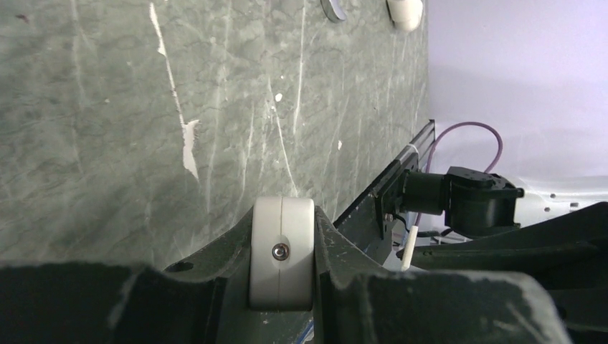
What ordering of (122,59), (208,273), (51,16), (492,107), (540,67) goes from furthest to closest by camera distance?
(492,107) → (540,67) → (122,59) → (51,16) → (208,273)

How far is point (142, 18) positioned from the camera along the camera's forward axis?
0.455 feet

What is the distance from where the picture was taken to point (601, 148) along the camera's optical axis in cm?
54.5

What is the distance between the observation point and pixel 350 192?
343mm

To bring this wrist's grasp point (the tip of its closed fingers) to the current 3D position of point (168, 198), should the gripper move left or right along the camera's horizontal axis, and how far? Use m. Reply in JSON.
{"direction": "left", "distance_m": 0.062}

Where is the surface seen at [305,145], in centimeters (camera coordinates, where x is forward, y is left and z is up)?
(26.1, -0.2, 2.4)

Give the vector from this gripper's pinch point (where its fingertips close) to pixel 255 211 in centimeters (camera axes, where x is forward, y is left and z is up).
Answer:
(-4.6, 1.0, 0.5)

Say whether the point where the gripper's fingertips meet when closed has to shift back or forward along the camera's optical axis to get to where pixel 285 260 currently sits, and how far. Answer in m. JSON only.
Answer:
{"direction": "back", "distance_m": 0.052}

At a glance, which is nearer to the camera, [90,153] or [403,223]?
[90,153]

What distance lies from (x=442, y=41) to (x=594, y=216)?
0.55 m

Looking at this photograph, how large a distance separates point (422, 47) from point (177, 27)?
53.8cm

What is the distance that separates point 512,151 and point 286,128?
0.59 meters

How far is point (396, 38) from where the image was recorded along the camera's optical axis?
0.44 m

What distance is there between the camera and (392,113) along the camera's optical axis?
1.478 feet

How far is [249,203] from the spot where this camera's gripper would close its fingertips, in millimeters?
66

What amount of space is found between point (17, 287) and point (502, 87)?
0.73 meters

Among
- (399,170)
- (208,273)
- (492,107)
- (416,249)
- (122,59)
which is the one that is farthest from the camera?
(492,107)

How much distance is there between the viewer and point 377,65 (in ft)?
1.27

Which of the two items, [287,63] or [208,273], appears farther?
[287,63]

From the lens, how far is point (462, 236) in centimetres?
43.6

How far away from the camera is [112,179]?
13.3 cm

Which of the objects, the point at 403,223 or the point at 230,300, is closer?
the point at 230,300

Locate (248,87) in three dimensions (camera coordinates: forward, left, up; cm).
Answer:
(19.9, 3.5, 5.5)

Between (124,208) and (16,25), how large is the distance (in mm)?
76

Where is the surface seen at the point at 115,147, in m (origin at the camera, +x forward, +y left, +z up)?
(0.133, 0.081, 0.012)

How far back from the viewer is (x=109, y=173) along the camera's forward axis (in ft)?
0.43

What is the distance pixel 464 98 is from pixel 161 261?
2.191 feet
